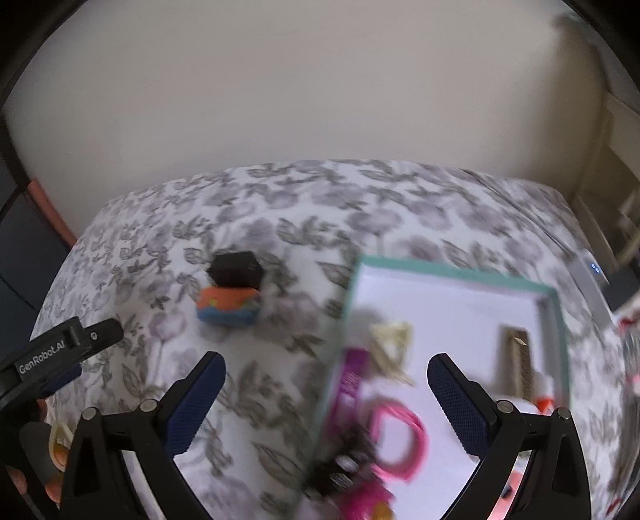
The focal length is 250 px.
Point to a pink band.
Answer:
(400,438)

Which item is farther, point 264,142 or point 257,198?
point 264,142

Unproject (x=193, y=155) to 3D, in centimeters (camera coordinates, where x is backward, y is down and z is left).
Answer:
(-44.6, -28.7, 29.7)

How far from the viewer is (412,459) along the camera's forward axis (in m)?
0.149

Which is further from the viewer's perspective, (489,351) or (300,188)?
(300,188)

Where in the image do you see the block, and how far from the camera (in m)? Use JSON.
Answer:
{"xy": [227, 307], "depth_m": 0.238}

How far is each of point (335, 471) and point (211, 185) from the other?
48.9 cm

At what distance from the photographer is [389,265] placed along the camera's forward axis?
236mm

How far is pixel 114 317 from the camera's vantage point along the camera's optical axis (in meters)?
0.277

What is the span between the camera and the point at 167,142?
42.4 cm

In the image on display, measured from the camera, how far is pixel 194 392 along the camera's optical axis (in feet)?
0.247

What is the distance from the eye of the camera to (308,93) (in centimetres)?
32.4

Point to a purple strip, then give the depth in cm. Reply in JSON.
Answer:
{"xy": [350, 384], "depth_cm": 18.8}

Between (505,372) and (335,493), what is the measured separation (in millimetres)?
181

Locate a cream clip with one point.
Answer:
[390, 346]

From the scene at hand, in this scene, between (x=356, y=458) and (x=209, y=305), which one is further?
(x=209, y=305)

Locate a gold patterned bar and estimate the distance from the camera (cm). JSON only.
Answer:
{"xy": [518, 366], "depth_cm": 15.7}

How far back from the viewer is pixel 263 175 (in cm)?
40.7

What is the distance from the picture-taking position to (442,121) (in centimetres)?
31.4

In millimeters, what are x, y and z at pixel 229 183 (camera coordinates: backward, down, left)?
(-413, -185, 180)

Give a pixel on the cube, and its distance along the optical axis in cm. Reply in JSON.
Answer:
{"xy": [237, 269], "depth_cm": 23.7}

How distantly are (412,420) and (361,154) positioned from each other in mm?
406

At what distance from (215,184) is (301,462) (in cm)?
47.1
